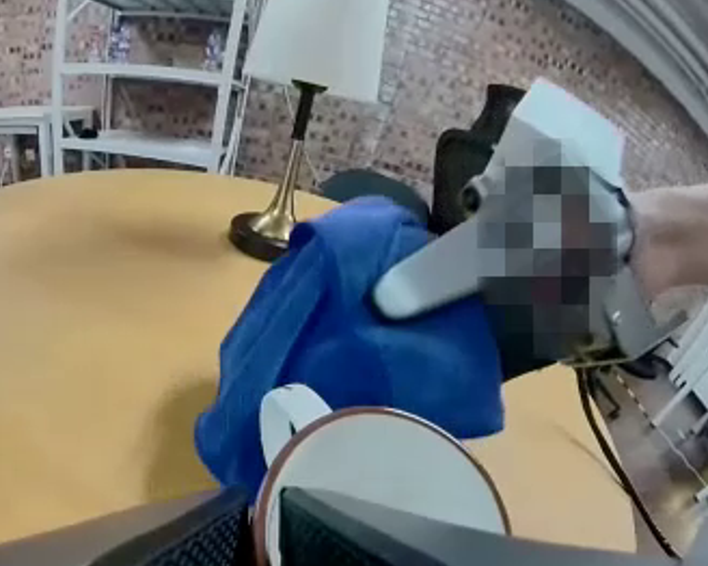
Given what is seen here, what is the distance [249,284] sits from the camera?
34.4 cm

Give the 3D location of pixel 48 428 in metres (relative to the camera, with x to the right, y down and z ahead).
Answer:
(-0.178, 0.084, 0.125)

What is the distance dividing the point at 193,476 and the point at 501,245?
0.644ft

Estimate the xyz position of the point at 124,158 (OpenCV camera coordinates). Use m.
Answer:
(-1.543, -0.946, 1.881)

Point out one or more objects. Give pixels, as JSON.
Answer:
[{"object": "mug", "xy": [393, 474]}]

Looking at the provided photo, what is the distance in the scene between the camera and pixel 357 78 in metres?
0.324

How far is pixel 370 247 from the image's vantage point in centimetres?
15.3

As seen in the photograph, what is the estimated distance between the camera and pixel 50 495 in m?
0.097

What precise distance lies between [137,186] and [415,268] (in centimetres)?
58.4

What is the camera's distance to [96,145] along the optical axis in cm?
139.0

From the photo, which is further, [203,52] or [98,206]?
[203,52]

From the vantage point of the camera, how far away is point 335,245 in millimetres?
147

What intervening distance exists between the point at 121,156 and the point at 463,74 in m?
2.375

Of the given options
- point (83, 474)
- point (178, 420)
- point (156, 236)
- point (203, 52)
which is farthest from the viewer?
point (203, 52)

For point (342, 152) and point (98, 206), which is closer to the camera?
point (98, 206)

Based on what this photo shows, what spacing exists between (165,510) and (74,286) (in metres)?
0.284

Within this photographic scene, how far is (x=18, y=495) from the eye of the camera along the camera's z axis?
0.086 meters

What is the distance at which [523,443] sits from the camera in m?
0.272
